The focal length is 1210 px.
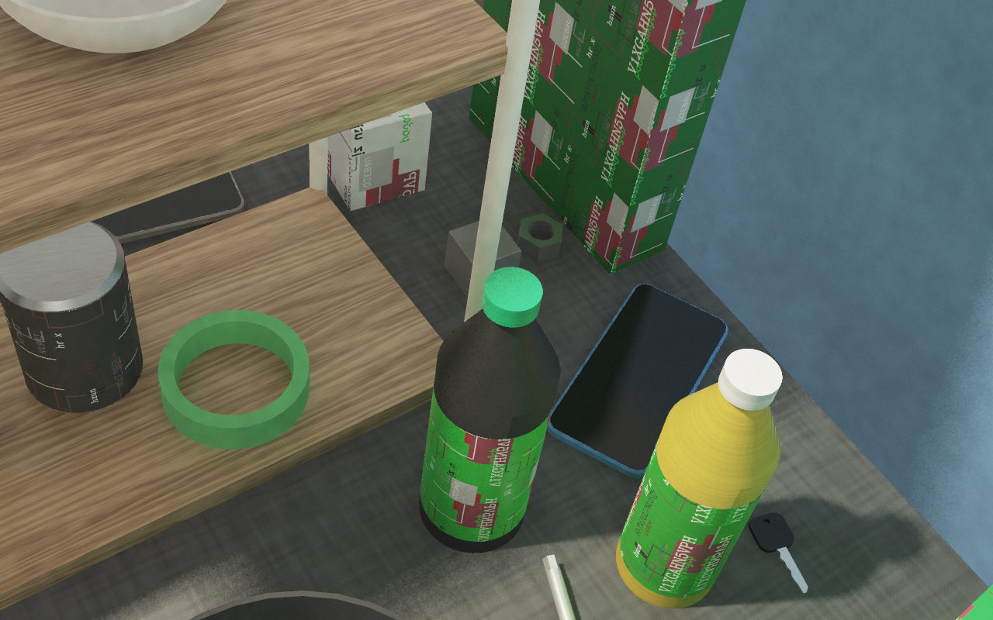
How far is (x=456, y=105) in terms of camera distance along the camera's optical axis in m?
1.032

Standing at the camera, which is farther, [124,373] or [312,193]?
[312,193]

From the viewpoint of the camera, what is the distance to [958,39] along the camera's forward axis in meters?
0.943

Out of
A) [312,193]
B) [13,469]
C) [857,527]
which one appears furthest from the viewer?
[312,193]

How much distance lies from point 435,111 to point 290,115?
1.532 ft

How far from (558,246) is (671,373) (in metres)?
0.136

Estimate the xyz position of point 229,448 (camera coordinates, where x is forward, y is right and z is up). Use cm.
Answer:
(76.9, -17.0, -8.8)

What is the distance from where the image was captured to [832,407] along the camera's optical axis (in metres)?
1.237

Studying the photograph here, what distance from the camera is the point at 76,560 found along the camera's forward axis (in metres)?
0.713

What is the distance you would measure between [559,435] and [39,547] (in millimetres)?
333

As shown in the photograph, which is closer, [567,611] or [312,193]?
[567,611]

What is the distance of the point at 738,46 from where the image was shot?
1.160 m

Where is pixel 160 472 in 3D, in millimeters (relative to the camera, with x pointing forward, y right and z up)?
(754, -209, -101)

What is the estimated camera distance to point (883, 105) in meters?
1.033

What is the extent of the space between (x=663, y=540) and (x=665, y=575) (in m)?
0.035

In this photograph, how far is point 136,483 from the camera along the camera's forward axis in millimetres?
746

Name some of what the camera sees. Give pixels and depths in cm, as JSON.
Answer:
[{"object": "can", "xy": [72, 318], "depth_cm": 70.1}]

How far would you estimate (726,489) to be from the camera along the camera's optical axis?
2.115 feet
